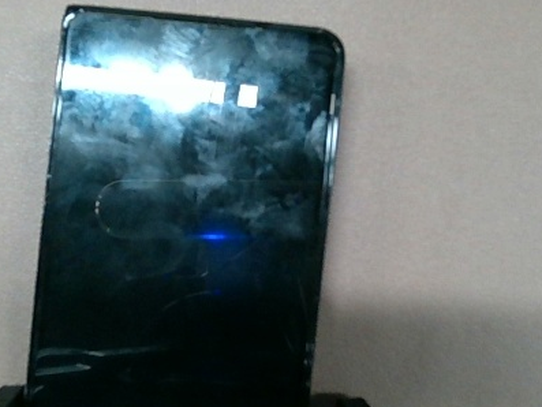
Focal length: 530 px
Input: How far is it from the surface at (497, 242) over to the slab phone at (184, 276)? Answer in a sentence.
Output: My estimate is 0.084 m.
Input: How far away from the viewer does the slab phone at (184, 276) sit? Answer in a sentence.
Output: It's roughly 0.127 m from the lens.
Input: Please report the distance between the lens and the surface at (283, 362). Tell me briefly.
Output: Roughly 0.128 m.
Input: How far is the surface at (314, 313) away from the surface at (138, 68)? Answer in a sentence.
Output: I'd say 0.073 m.
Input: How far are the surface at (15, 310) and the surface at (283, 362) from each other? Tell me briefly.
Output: Just about 0.075 m.
